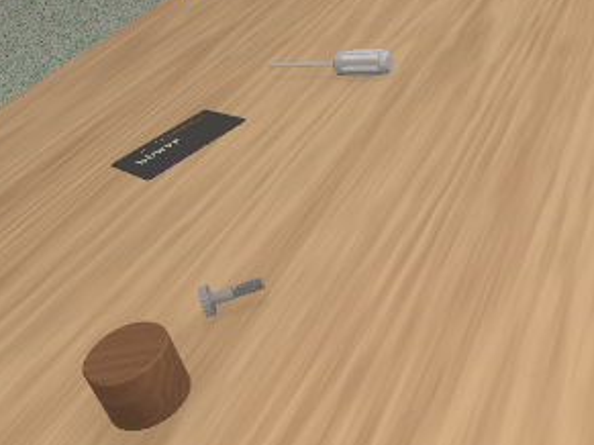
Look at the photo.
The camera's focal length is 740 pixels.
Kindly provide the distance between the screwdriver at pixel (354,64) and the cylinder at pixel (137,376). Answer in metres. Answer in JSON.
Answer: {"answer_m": 0.31}
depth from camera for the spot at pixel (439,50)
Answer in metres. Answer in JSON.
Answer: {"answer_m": 0.53}
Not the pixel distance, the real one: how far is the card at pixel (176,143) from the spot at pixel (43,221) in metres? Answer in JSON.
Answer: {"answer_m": 0.10}
